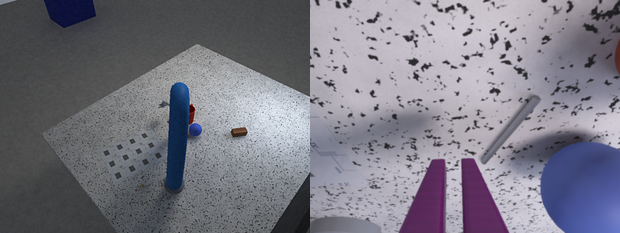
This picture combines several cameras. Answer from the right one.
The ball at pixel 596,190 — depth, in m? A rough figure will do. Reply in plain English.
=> The ball at pixel 596,190 sits 0.14 m from the camera.
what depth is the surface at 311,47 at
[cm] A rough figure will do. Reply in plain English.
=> The surface at 311,47 has a depth from the camera of 11 cm.
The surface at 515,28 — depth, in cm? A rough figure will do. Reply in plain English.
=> From the lens, the surface at 515,28 is about 11 cm away.
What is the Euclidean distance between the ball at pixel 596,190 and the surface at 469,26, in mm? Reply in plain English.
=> The straight-line distance between the ball at pixel 596,190 and the surface at 469,26 is 113 mm.
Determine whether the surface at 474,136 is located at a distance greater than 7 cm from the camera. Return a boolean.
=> true
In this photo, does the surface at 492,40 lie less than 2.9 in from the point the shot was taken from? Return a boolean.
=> false
